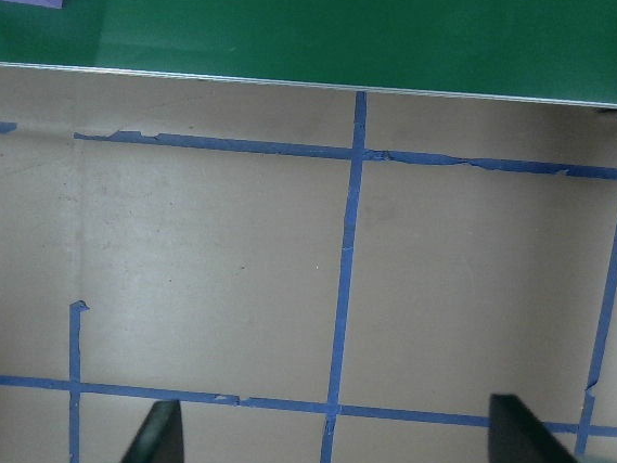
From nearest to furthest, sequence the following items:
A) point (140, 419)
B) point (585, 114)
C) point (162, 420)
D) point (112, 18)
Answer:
point (162, 420) → point (112, 18) → point (585, 114) → point (140, 419)

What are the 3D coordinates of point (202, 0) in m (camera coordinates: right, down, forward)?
(-0.076, -0.165, 0.355)

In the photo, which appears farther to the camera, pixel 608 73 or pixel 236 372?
pixel 236 372

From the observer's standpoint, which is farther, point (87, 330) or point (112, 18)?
point (87, 330)

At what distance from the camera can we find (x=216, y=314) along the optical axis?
0.463 meters

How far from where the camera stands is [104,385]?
47.6 centimetres

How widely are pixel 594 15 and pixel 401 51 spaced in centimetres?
13.8

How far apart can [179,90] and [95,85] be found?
7.3cm

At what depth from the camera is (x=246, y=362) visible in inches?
18.54

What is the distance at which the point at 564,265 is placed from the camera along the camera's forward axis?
455 millimetres

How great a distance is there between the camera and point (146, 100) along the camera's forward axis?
43.1cm

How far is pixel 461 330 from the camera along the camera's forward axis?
465mm

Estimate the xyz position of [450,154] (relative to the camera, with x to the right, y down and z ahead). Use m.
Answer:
(0.124, -0.067, 0.439)

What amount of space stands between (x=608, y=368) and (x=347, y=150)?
0.316m

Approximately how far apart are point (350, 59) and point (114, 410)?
386 mm

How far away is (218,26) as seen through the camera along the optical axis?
357 mm

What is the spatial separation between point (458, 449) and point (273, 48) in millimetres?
400

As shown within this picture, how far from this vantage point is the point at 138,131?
43.6 cm

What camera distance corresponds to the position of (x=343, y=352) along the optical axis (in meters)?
0.469

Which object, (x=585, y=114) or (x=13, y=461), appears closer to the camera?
(x=585, y=114)

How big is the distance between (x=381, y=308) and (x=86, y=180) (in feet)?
0.951

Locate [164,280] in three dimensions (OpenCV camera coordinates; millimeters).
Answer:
(-132, 45, 458)

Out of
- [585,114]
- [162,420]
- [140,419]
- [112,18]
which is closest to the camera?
[162,420]
